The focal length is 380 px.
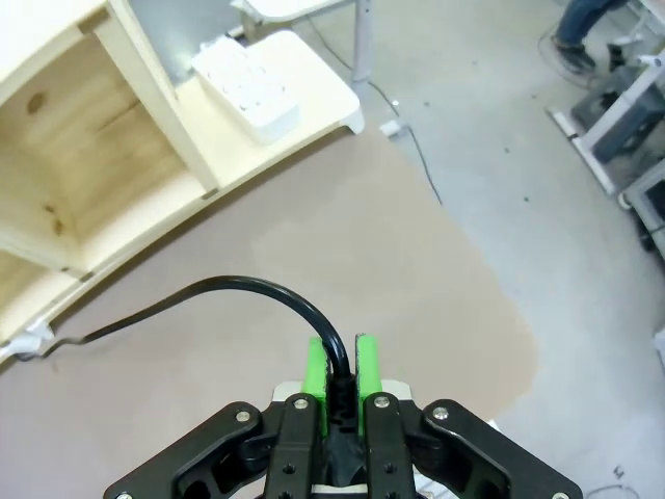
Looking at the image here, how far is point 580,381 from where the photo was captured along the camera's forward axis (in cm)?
124.1

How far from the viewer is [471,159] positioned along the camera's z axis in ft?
4.95

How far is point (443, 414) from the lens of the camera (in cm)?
9.6

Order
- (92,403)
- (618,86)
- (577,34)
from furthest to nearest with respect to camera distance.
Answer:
(577,34), (618,86), (92,403)

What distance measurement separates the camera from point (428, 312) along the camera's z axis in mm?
445

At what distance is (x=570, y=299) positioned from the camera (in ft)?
4.39

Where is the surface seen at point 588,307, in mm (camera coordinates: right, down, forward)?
(1085, 208, 1325)

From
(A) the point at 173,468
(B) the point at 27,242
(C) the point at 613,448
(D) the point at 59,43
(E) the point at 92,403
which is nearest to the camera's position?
(A) the point at 173,468

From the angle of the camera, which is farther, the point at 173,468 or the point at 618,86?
the point at 618,86

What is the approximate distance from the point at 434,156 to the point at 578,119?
89.5 centimetres

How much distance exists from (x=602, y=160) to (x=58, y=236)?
2.05m

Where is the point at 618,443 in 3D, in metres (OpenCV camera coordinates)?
(1.249, 0.810, 1.145)

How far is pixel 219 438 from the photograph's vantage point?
9.1 cm

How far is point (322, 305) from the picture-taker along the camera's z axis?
449mm

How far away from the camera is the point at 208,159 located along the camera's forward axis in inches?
17.52

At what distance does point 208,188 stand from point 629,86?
1823 mm

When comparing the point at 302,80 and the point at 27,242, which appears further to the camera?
the point at 302,80

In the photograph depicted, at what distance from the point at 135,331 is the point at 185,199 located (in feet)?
0.62

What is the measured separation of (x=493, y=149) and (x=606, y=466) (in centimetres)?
151.4

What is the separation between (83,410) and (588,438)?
168.8 centimetres

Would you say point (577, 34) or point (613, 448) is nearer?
point (613, 448)

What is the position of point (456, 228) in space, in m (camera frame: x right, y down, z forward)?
(0.162, -0.039, 0.473)

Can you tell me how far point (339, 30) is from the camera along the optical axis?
1.70 m
